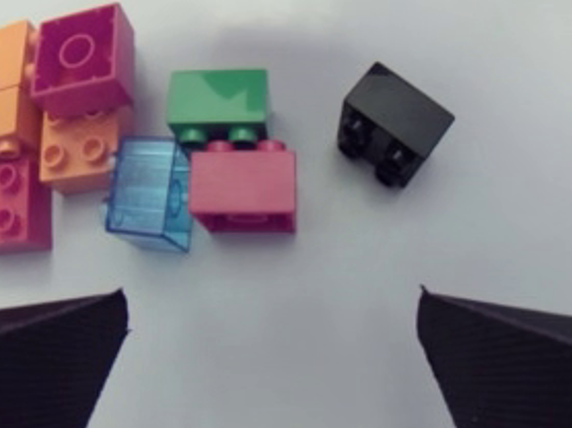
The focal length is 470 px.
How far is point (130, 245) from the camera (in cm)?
16.5
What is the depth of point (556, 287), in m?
0.15
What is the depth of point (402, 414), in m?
0.14
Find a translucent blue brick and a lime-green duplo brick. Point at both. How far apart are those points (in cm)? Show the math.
Translucent blue brick: at (151, 221), depth ≈ 13.5 cm
Lime-green duplo brick: at (215, 97), depth ≈ 14.4 cm
Gap across the image ≈ 4.2 cm
Depth gap = 14.4 - 13.5 = 0.9 cm
Distance = sqrt(gap across the image^2 + depth gap^2) = sqrt(4.2^2 + 0.9^2) = 4.3 cm
